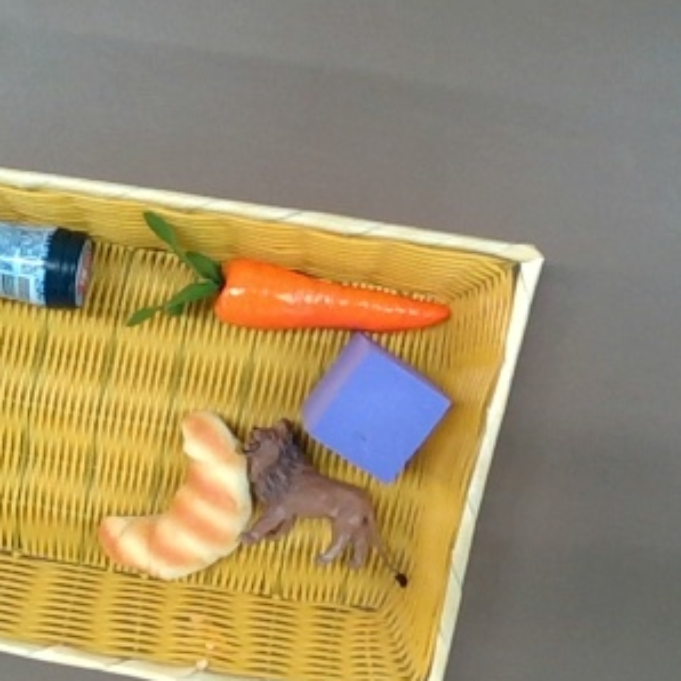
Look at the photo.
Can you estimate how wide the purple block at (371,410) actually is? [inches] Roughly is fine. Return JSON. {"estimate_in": 3}
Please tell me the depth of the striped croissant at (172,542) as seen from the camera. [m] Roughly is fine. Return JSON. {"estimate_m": 0.56}
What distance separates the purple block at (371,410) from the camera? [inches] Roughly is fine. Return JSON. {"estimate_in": 20}
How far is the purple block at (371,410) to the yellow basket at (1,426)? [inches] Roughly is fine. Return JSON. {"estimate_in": 10}
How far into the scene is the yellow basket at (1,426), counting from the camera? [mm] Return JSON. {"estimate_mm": 579}
